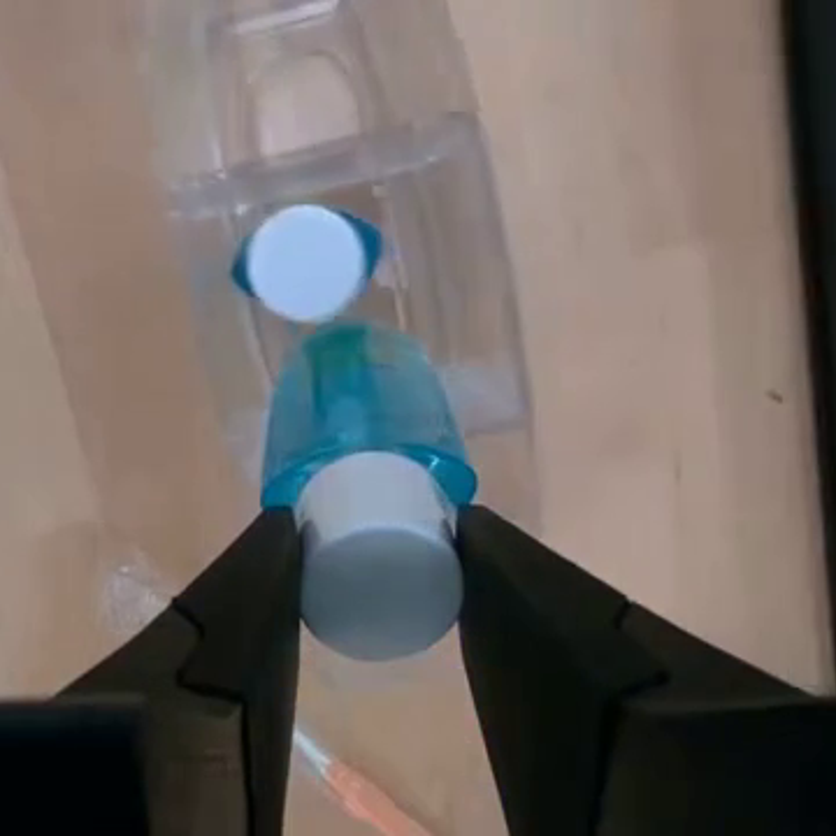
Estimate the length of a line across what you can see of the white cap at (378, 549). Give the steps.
True span ≈ 2.8 cm
Edge pixels: (372, 452), (386, 659)
Apparent span = sqrt((386 - 372)^2 + (659 - 452)^2) = 207 px
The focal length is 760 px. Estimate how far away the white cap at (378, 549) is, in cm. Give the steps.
Distance from the camera = focal length * true span / apparent span = 760 * 2.8 / 207 = 10.3 cm
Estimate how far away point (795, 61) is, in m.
0.223
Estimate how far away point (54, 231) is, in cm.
23.6
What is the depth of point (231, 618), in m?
0.070
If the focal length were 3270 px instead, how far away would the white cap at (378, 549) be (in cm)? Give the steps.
Distance from the camera = focal length * true span / apparent span = 3270 * 2.8 / 207 = 44.2 cm
